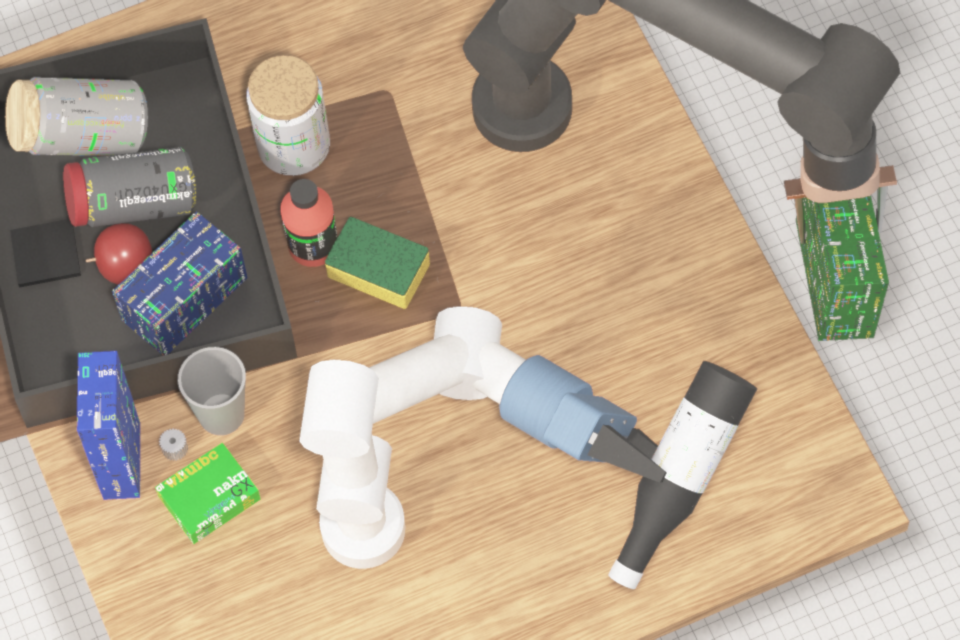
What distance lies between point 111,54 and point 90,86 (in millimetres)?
119

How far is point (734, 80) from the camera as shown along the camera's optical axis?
13.875 feet

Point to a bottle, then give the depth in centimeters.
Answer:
(308, 223), 323.7 centimeters

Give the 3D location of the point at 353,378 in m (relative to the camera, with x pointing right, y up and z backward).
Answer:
(-0.121, -0.056, -2.881)

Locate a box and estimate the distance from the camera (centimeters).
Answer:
(109, 425), 304.2 centimeters

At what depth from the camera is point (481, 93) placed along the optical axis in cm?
336.8

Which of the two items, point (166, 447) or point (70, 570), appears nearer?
point (166, 447)

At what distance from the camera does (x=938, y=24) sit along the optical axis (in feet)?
13.970

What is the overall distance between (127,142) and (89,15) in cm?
106.9

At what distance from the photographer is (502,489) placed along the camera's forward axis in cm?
319.8

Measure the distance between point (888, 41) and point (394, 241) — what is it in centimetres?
121.0

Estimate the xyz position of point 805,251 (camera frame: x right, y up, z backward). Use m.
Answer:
(0.350, 0.074, -3.248)

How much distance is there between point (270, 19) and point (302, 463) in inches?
21.84

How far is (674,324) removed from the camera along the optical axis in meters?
3.275

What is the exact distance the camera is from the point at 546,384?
9.818 ft

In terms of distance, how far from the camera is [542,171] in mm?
3362

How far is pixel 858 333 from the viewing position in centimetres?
319.8

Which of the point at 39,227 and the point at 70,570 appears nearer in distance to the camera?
the point at 39,227

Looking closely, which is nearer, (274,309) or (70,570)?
(274,309)
